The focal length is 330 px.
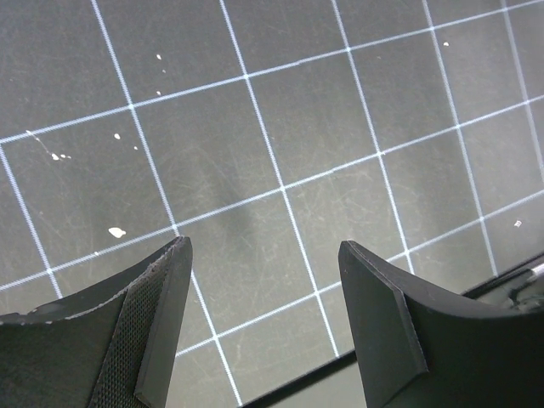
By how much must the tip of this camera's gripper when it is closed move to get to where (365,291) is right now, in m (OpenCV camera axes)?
(0.034, 0.010, -0.039)

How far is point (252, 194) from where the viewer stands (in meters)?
0.310

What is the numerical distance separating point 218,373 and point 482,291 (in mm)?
308

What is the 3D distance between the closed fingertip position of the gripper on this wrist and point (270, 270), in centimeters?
17.3

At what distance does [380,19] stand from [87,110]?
294mm

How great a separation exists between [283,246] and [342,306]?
8.9cm

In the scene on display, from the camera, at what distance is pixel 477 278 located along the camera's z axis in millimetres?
380

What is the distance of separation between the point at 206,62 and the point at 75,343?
0.282m

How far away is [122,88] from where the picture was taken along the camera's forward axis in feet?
0.917

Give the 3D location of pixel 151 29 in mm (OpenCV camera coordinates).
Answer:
(-104, -152, 284)

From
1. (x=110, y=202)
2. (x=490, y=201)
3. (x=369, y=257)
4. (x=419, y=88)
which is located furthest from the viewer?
(x=490, y=201)

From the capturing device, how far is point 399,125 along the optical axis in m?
0.348

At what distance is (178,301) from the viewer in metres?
0.128

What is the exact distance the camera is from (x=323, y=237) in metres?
0.329

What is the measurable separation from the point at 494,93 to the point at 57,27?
442 mm

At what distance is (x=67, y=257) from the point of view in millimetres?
272

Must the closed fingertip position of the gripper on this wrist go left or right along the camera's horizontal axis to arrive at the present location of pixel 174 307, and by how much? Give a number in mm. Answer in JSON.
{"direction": "left", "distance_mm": 33}

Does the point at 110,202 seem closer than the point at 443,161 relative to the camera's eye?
Yes

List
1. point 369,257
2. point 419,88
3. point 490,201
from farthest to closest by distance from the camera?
point 490,201, point 419,88, point 369,257

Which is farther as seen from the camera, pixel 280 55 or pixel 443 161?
pixel 443 161

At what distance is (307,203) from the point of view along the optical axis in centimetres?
32.4

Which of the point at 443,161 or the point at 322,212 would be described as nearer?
the point at 322,212

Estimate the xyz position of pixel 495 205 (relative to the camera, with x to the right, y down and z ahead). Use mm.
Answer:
(258, -1, 384)

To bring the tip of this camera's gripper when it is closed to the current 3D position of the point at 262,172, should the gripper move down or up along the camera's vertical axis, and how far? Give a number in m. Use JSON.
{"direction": "up", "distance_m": 0.050}

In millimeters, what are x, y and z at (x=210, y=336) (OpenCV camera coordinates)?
(-57, 119, 304)

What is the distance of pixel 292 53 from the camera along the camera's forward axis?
316mm
